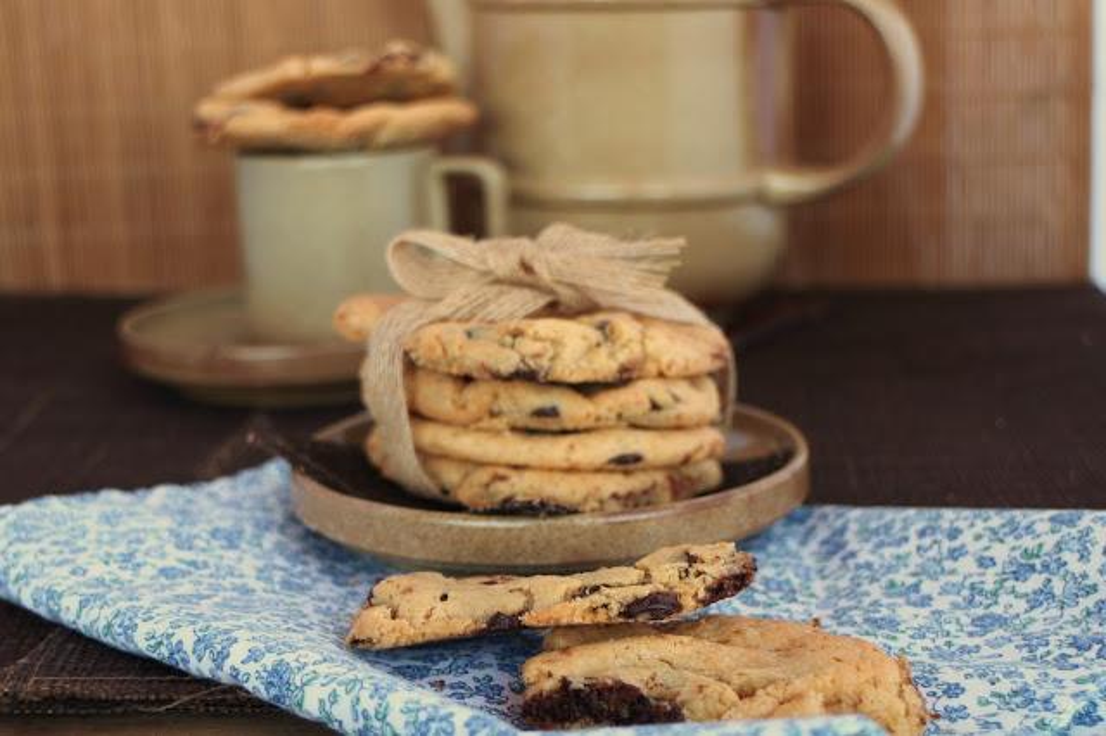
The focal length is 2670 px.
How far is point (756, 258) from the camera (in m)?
0.987
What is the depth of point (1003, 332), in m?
0.996
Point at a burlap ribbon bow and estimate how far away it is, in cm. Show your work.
Position in the image: (507, 296)
Edges: (365, 361), (683, 241)
Size in the image = √((683 - 365)² + (361 - 241)²) = 340 px
Real size ≈ 9.5 cm
Depth = focal length × real size / size in the image = 2670 × 9.5 / 340 = 74.6 cm
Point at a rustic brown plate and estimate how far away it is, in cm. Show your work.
Position in the image: (555, 534)
Edges: (306, 524), (804, 493)
Size in the image = √((804 - 306)² + (524 - 493)²) = 499 px
Real size ≈ 13.2 cm
Depth = focal length × real size / size in the image = 2670 × 13.2 / 499 = 70.6 cm
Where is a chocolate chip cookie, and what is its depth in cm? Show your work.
Position in the image: (548, 598)
Edges: (355, 622), (756, 567)
Size in the image = √((756 - 355)² + (622 - 567)²) = 405 px
Real size ≈ 9.7 cm
Depth = focal length × real size / size in the image = 2670 × 9.7 / 405 = 63.9 cm
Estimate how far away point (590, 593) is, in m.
0.631
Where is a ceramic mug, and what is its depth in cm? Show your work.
Position in the image: (337, 227)
Edges: (247, 272), (489, 161)
Size in the image = √((489 - 247)² + (272 - 161)²) = 266 px
Real size ≈ 9.2 cm
Depth = focal length × real size / size in the image = 2670 × 9.2 / 266 = 92.3 cm
